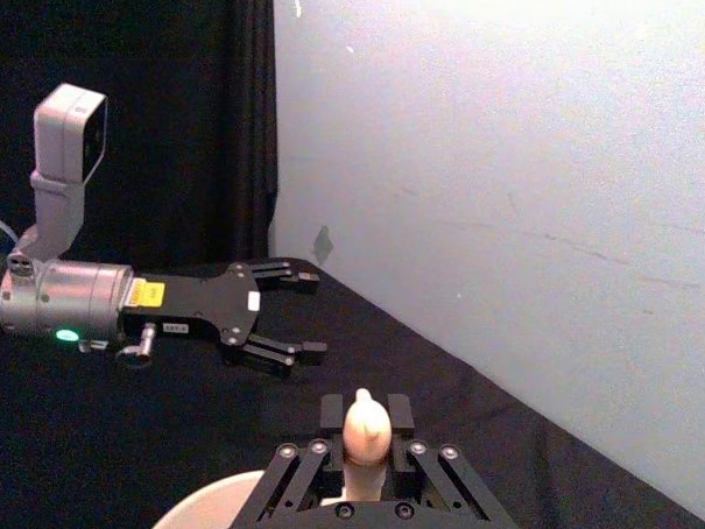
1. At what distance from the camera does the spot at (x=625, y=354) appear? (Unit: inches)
15.8
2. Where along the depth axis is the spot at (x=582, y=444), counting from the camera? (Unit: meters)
0.421
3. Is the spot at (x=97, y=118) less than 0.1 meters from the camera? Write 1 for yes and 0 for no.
0
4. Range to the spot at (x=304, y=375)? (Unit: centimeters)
50.9
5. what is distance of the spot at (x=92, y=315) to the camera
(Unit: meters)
0.312
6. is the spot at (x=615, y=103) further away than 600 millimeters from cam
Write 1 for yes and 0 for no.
0
